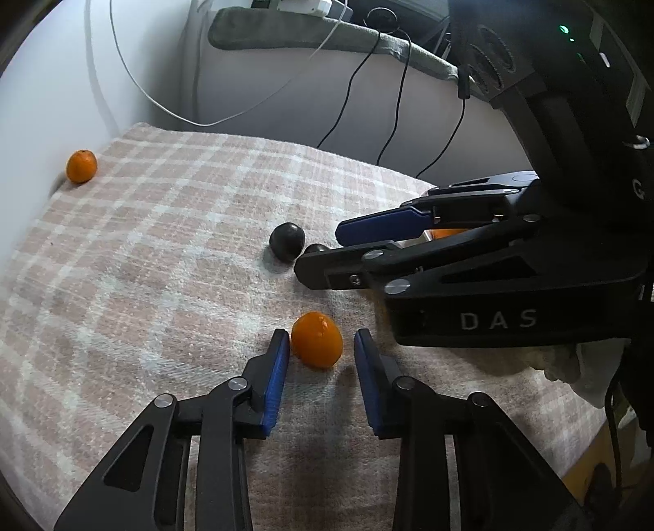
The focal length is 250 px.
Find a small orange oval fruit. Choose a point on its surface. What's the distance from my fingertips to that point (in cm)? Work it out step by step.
Where the fingertips would meet: pixel (321, 337), depth ≈ 13.1 cm
Small orange oval fruit: pixel (317, 339), depth ≈ 11.4 cm
Forward = object depth - fingertip depth = 11.4 - 13.1 = -1.7 cm
Right of the fingertips ≈ -0.2 cm
Down from the fingertips ≈ -0.3 cm
Straight-line distance = √(forward² + right² + down²) = √((-1.7)² + (-0.2)² + (-0.3)²) = 1.7 cm
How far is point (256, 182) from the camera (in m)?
0.21
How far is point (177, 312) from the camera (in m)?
0.12
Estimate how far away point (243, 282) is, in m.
0.15
